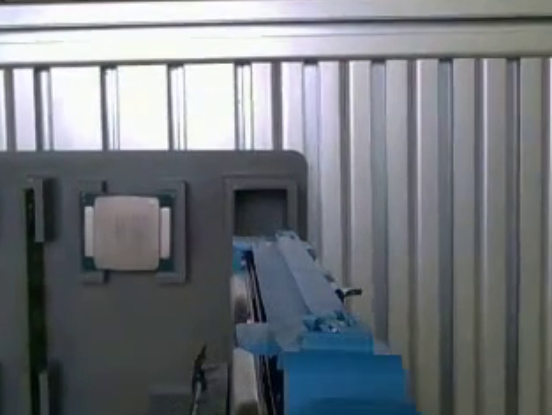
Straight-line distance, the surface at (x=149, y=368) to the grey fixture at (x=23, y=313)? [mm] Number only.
81
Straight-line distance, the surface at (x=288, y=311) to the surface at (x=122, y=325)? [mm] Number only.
287
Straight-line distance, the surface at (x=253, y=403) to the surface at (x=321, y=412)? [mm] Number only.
12
